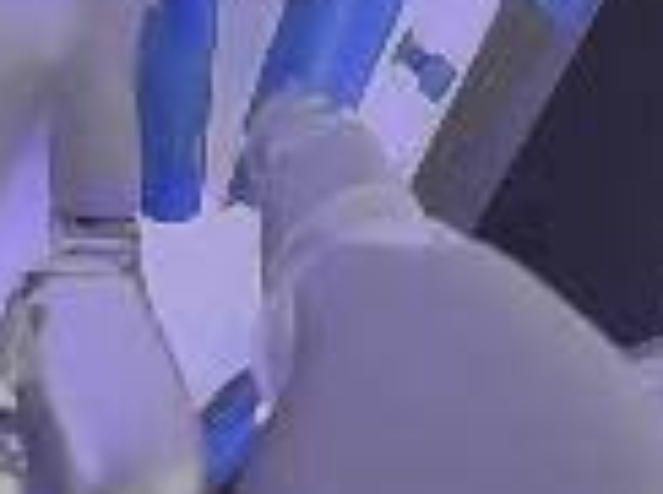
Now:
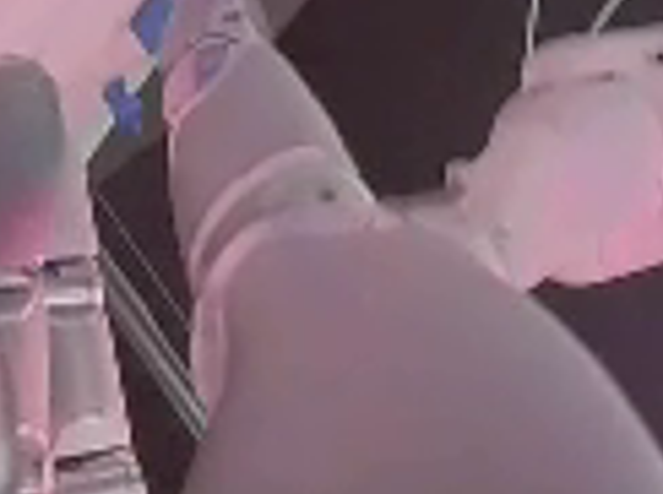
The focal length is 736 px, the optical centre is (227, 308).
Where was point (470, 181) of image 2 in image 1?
out of view
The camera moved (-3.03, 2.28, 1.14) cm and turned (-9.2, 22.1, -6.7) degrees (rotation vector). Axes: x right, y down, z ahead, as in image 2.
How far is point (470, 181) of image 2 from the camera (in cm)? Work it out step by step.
Match in image 1: out of view, so can't triangulate
Estimated depth ≈ 36.1 cm
